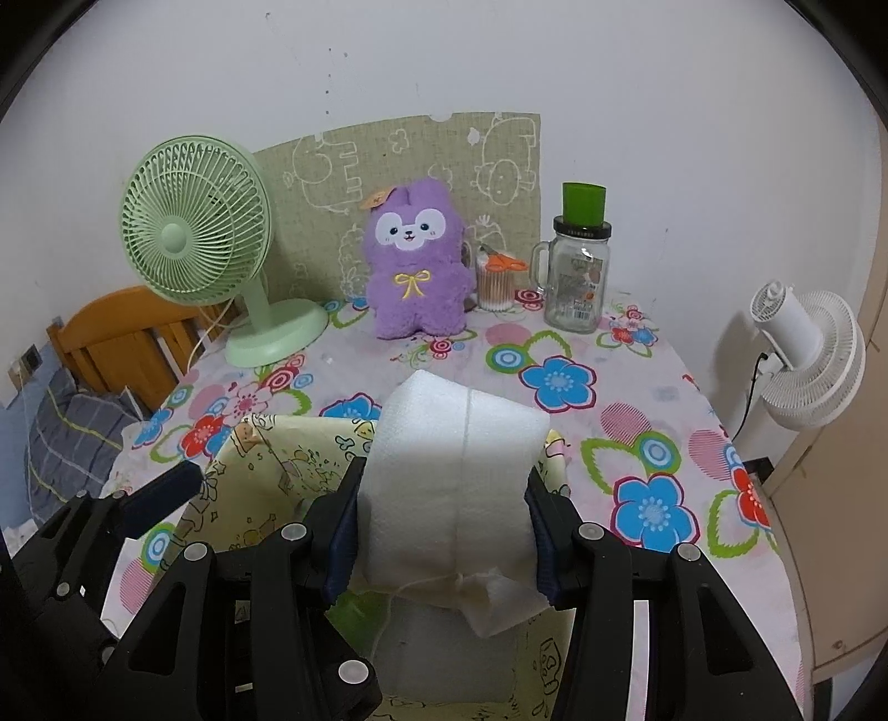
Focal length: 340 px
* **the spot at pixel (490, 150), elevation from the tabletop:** 219 millimeters
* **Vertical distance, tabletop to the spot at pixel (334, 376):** 0 millimeters
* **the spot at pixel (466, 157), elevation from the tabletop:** 210 millimeters
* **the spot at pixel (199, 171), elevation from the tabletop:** 264 millimeters
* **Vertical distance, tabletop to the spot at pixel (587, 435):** 0 millimeters
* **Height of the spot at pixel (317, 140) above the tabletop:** 271 millimeters
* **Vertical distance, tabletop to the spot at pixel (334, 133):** 275 millimeters
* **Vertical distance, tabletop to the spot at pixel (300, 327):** 19 millimeters
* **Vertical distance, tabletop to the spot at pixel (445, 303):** 43 millimeters
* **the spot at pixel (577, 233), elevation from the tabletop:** 129 millimeters
